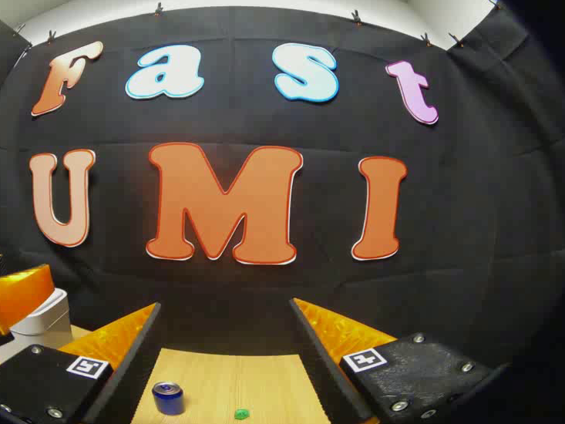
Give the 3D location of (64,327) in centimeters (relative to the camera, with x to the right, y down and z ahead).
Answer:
(-41.8, 29.4, 30.9)

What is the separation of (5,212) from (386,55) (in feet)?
4.779

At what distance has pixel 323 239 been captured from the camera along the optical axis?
646mm

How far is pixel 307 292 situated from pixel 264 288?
0.395ft

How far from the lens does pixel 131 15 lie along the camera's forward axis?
48.7 cm

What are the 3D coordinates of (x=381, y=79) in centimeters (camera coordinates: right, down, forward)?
(37.5, -48.1, 68.6)

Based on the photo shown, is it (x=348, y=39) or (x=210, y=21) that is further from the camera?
(x=348, y=39)

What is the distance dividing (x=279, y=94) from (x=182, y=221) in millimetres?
466

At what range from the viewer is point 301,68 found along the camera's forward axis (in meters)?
0.626

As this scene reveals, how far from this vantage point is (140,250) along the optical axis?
0.567 m

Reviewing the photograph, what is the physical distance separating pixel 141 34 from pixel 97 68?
204 millimetres

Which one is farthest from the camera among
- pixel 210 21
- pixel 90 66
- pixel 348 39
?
pixel 348 39

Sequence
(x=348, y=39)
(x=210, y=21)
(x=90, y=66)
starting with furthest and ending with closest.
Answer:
(x=348, y=39), (x=210, y=21), (x=90, y=66)

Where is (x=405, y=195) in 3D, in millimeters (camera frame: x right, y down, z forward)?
(385, -49, 702)

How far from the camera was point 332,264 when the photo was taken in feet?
2.154

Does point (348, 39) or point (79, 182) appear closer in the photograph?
point (79, 182)

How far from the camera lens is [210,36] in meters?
0.570

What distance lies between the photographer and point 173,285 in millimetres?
587

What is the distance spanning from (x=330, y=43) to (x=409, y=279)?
0.909m

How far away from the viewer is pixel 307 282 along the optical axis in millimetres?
646

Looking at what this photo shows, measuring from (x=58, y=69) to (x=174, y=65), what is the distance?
43.3cm

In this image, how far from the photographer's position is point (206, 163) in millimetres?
574

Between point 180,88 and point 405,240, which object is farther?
point 405,240
